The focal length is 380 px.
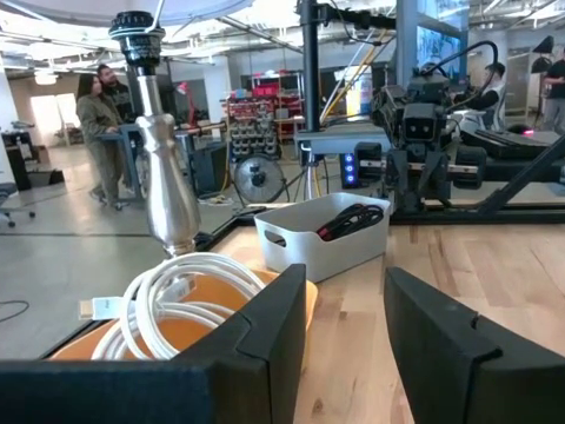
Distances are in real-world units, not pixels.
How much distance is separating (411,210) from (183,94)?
3.422 m

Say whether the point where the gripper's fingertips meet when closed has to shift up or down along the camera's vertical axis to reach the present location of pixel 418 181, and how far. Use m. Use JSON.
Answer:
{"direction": "up", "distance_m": 0.064}

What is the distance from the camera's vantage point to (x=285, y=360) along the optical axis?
0.073 m

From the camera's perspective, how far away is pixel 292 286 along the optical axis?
9.0cm

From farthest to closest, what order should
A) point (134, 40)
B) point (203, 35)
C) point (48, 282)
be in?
point (203, 35) → point (48, 282) → point (134, 40)

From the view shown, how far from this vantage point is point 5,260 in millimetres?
2701

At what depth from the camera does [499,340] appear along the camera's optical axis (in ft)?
0.201

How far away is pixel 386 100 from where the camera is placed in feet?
1.798

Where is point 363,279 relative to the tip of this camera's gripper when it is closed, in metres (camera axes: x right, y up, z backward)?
(0.071, -0.054, -0.305)

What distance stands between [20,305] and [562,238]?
2457mm

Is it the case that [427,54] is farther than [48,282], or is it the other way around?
[48,282]

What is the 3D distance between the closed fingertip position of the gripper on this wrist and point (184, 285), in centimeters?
28.3

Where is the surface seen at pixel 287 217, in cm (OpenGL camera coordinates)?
(0.8, -0.7, -52.3)

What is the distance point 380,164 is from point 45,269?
2.538m

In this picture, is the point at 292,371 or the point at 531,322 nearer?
the point at 292,371

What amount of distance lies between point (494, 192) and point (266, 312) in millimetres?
571

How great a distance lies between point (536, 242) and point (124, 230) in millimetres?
2896

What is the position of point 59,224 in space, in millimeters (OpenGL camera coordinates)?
(-1821, -102, -3244)

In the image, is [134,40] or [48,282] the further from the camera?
[48,282]

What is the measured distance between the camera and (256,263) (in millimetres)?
485

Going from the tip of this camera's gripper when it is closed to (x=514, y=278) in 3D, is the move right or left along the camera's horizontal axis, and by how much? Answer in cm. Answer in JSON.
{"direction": "right", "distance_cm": 21.8}

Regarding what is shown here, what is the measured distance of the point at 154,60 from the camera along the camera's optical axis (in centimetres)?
39.2

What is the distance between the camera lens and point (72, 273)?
7.801 feet

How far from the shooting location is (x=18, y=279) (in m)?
2.401

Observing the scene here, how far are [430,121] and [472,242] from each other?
0.557ft

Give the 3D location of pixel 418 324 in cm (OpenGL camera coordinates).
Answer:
(2.8, -2.3, -7.7)

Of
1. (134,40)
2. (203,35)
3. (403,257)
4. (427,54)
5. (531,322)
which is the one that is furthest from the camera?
(203,35)
